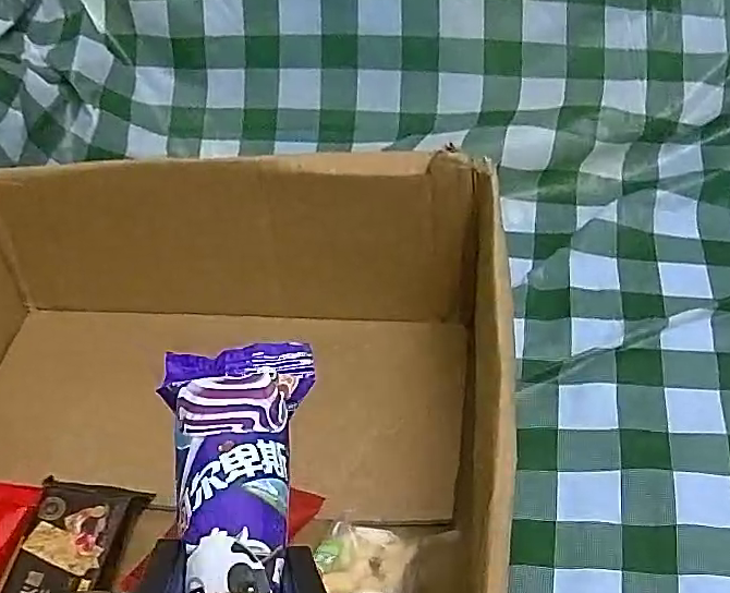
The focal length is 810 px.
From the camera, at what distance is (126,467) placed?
14.82 inches

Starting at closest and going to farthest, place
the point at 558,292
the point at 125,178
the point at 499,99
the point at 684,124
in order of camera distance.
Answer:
1. the point at 125,178
2. the point at 558,292
3. the point at 684,124
4. the point at 499,99

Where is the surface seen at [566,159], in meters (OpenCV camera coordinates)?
(0.136, -0.092, 0.535)

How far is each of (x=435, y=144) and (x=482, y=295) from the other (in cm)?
22.6

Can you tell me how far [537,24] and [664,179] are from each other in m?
0.140

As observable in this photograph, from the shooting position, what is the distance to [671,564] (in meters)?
0.342

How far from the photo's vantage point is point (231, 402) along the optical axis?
15.5 cm

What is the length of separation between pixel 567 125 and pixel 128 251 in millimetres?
298

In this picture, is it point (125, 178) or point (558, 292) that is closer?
point (125, 178)

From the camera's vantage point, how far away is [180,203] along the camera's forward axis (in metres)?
0.410

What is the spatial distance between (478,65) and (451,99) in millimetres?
32

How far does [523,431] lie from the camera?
414 mm

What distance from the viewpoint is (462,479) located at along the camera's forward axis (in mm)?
346

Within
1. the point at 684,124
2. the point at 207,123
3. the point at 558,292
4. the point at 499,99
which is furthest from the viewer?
the point at 207,123

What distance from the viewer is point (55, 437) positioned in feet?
1.283

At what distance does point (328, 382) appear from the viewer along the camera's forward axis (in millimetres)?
411

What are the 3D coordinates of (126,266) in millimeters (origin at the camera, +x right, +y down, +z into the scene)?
(-131, -18, 440)

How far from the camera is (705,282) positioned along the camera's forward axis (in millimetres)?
476

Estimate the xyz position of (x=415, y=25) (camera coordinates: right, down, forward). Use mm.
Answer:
(41, -198, 577)

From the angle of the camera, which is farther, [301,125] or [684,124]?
[301,125]

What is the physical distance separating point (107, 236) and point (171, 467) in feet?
0.443

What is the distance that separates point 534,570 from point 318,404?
0.435 feet

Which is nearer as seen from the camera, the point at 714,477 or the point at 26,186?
the point at 714,477
